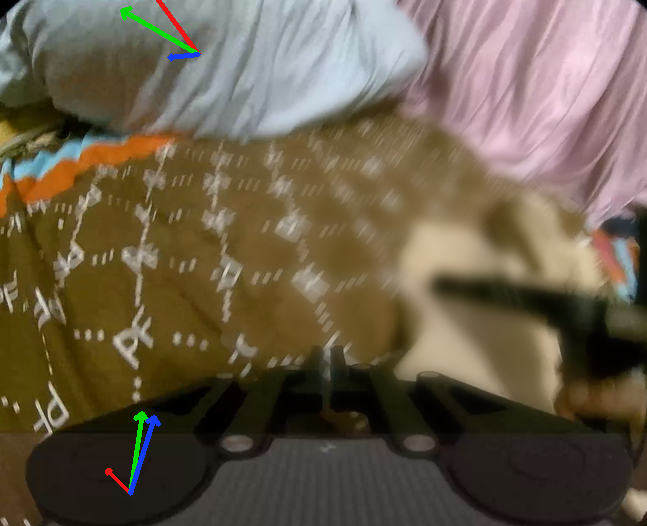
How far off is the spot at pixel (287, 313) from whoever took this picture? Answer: It's 219 millimetres away.
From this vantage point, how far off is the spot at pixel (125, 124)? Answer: Somewhere near 340 millimetres.
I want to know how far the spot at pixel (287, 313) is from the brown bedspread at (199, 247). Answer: Just about 94 millimetres.
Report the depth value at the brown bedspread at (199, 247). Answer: The camera is 243 millimetres from the brown bedspread at (199, 247).
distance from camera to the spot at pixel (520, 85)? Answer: 684 millimetres from the camera.
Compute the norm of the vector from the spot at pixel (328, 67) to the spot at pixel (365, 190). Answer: About 256 millimetres apart.
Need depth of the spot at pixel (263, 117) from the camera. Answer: Approximately 421 millimetres.
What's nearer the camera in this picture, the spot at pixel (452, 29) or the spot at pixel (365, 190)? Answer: Going with the spot at pixel (365, 190).
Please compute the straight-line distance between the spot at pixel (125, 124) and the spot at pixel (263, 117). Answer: Straight line: 206 millimetres.
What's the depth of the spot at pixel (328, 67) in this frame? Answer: Roughly 457 millimetres.
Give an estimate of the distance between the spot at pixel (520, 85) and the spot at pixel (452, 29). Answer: They're about 294 millimetres apart.
